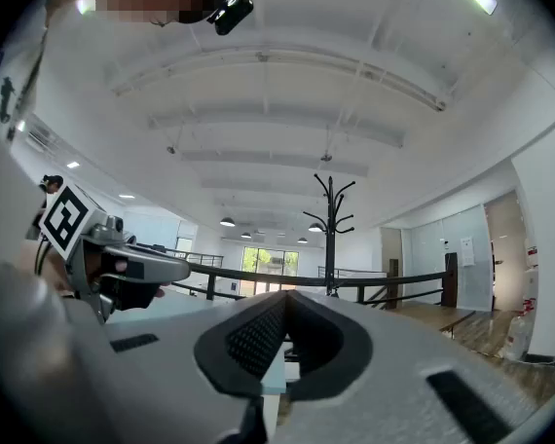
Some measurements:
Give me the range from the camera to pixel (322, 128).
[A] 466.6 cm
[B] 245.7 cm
B
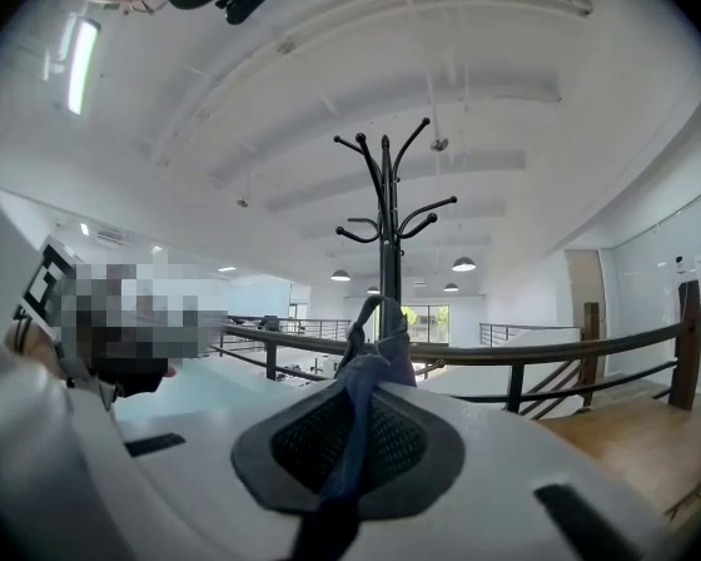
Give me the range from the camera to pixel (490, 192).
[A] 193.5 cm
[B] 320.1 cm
B
